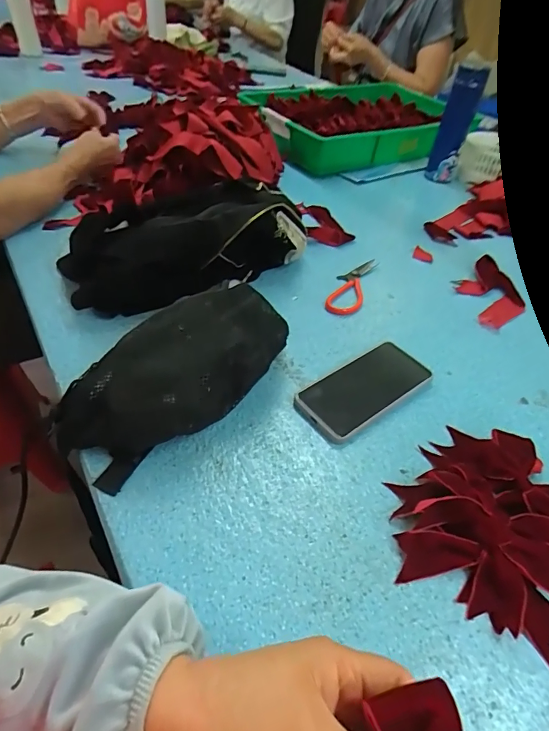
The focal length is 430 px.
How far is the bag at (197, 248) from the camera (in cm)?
62.8
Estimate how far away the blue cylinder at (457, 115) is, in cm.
91.3
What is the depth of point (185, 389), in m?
0.409
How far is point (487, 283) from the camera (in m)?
0.668
